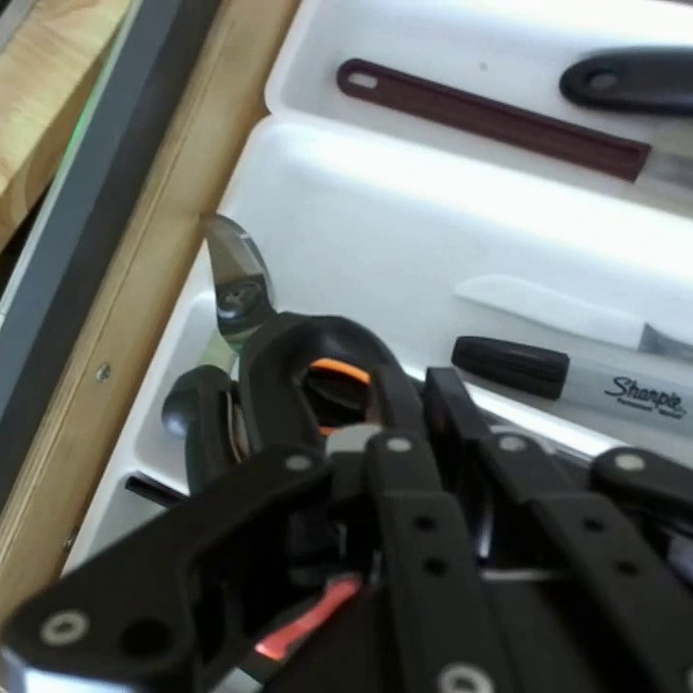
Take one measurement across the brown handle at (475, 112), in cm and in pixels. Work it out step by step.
Actual size ≈ 15.5 cm
Edges: (338, 71), (643, 164)
Size in pixels = √((643 - 338)² + (164 - 71)²) = 319 px
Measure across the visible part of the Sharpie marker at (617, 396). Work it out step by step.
Actual size ≈ 2.1 cm
Edges: (612, 415), (625, 369)
Size in pixels = √((625 - 612)² + (415 - 369)²) = 48 px
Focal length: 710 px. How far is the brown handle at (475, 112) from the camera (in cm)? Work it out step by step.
Depth = focal length × actual size / size in pixels = 710 × 15.5 / 319 = 34.5 cm
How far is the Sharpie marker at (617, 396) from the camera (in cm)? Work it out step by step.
Depth = focal length × actual size / size in pixels = 710 × 2.1 / 48 = 31.1 cm
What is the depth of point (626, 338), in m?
0.321
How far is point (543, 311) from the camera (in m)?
0.335
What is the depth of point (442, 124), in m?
0.363
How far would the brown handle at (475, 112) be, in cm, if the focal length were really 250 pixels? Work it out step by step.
Depth = focal length × actual size / size in pixels = 250 × 15.5 / 319 = 12.1 cm
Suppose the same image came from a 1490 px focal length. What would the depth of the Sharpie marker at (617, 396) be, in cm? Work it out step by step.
Depth = focal length × actual size / size in pixels = 1490 × 2.1 / 48 = 65.2 cm
